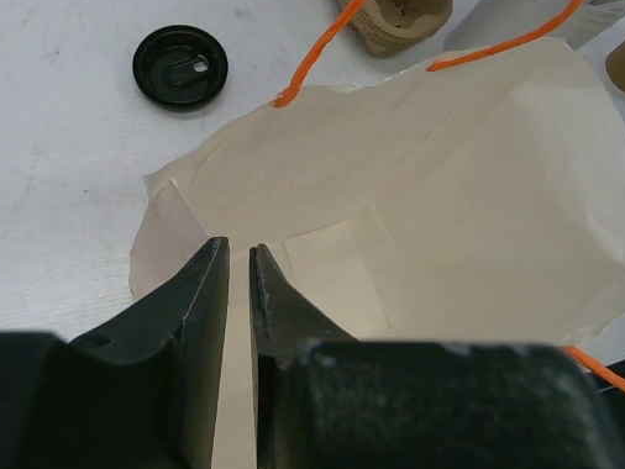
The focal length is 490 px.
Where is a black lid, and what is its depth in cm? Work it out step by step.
Location: (180, 67)
Edge pixels: (134, 67), (227, 67)
Apparent size = 227 - 134 = 93 px
Real size ~ 8.9 cm
Depth = focal length * real size / apparent size = 490 * 8.9 / 93 = 46.9 cm
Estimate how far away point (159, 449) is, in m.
0.065
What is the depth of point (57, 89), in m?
0.454
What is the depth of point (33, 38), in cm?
46.7
